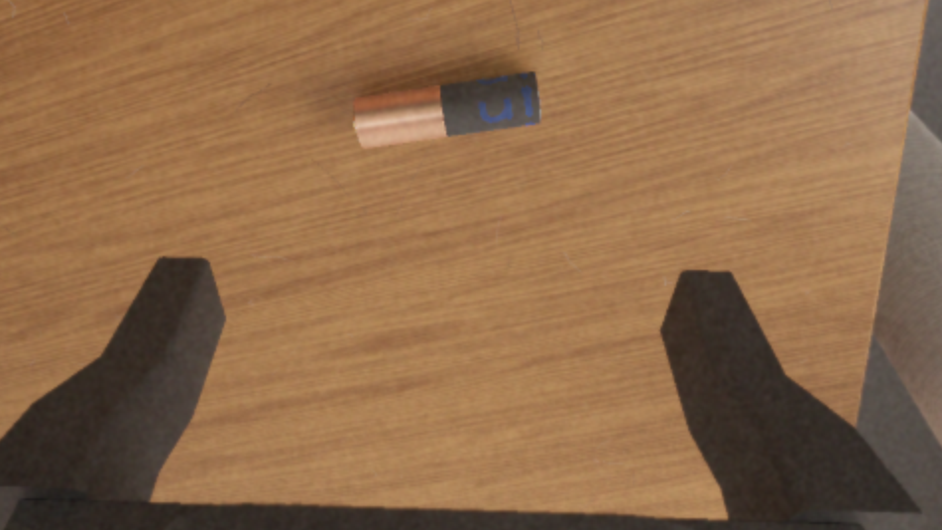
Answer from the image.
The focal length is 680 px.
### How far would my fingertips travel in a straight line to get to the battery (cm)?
6.5

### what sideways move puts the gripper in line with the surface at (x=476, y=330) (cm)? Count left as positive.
-1.2

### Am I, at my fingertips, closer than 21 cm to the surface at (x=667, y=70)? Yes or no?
yes

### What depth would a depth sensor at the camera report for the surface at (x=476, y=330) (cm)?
26.3

